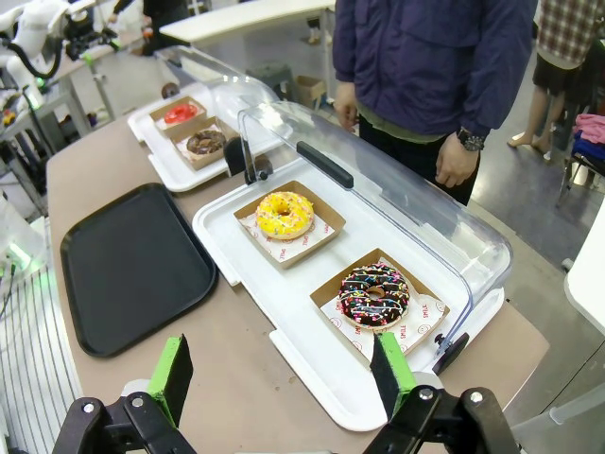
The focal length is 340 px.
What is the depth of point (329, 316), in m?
0.463
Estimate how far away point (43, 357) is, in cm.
52.7
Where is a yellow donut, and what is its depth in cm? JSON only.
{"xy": [285, 213], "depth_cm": 58.5}
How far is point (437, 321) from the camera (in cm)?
41.6
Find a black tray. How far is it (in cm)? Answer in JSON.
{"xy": [137, 269], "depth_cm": 58.6}
